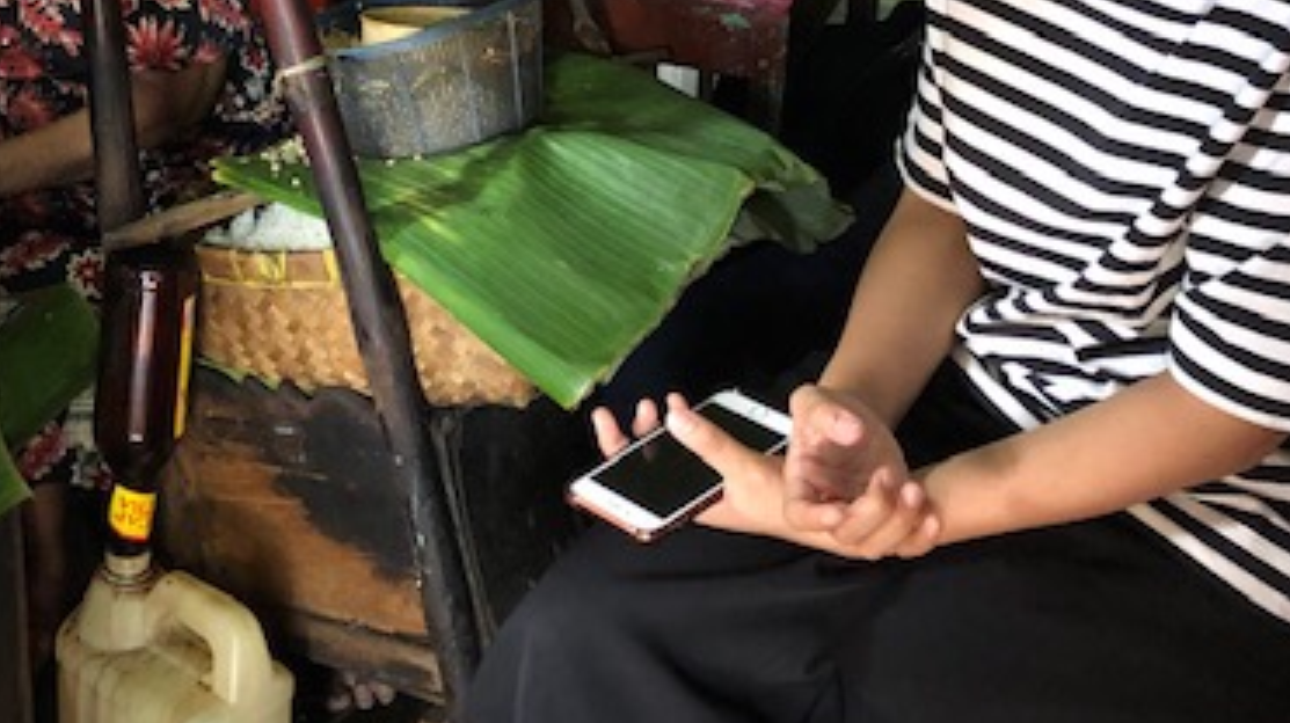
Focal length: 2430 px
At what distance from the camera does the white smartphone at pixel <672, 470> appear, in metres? 1.151 metres
